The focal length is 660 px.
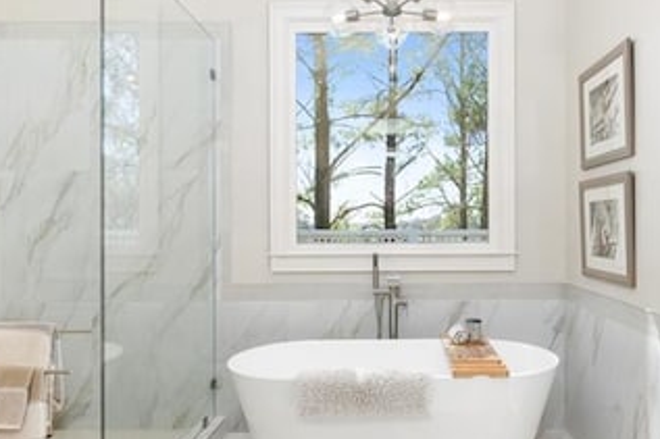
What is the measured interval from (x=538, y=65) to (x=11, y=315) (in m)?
2.62

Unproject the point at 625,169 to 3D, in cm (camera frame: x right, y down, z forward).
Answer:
(118, -20, 253)

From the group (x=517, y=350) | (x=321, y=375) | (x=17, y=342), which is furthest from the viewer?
(x=517, y=350)

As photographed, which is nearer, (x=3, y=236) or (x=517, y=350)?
(x=3, y=236)

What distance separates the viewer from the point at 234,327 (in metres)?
3.42

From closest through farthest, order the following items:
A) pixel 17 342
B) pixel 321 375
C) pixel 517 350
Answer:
pixel 17 342, pixel 321 375, pixel 517 350

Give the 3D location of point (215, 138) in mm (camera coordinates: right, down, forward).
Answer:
(-572, -411, 3391)

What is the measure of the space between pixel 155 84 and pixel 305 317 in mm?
1374

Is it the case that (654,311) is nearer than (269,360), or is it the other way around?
(654,311)

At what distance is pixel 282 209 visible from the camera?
11.1 feet

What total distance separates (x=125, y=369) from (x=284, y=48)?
1.76 m

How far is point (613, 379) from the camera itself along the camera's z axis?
8.72 ft

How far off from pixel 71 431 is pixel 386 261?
1684 mm

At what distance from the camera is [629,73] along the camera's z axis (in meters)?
2.42

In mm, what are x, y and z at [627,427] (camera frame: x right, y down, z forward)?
(1169, 816, 2490)

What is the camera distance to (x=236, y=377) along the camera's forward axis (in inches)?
98.0

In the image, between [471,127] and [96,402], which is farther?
[471,127]

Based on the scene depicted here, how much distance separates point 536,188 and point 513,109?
0.42 meters

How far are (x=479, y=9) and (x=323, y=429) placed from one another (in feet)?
7.23

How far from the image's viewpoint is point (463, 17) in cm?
333

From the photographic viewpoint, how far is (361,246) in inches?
133

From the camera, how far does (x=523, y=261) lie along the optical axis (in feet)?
10.9

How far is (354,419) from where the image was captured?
2.39 m
